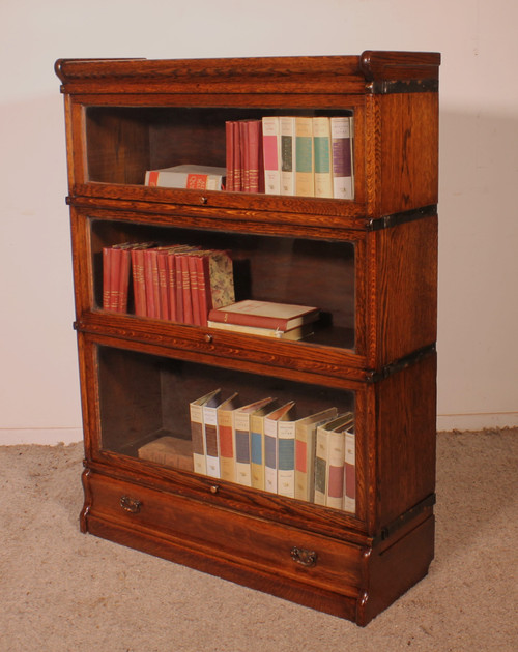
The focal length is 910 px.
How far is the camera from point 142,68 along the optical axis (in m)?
2.49

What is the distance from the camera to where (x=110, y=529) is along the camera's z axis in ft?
9.52

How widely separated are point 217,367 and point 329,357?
551 millimetres

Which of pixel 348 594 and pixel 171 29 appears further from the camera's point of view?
pixel 171 29

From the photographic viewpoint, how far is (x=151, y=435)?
9.71 ft

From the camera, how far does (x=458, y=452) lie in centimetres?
351

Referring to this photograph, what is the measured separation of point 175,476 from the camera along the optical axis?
273 cm

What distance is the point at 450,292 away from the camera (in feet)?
11.8

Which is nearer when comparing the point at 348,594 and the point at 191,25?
the point at 348,594

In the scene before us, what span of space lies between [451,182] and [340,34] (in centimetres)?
69

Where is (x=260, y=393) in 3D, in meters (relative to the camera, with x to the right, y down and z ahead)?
(0.00, 0.20, 2.66)

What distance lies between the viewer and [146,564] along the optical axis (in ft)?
9.02

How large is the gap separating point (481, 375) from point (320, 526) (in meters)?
1.47

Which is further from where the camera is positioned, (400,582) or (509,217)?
(509,217)

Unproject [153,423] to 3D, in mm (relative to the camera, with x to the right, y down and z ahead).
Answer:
(-343, 320, 2984)

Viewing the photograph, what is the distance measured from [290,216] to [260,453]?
713mm

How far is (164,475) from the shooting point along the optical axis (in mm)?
2758

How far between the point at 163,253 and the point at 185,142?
1.16ft

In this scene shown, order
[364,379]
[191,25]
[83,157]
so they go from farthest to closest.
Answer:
1. [191,25]
2. [83,157]
3. [364,379]

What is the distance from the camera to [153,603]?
253cm

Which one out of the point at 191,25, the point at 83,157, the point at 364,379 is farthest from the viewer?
the point at 191,25

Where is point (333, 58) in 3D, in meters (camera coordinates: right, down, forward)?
(0.17, -0.62, 2.13)

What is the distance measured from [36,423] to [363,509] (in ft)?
5.90
